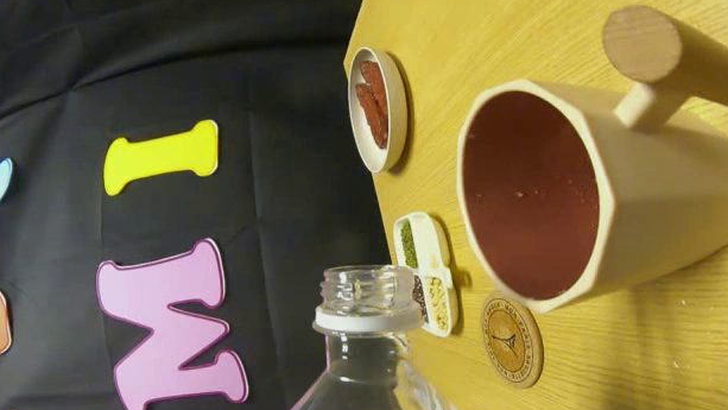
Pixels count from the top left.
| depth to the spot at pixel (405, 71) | 0.534 m |
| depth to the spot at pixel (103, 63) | 0.853 m |
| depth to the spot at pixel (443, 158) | 0.474 m |
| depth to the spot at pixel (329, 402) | 0.100 m |
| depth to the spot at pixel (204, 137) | 0.824 m |
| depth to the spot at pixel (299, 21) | 0.928 m |
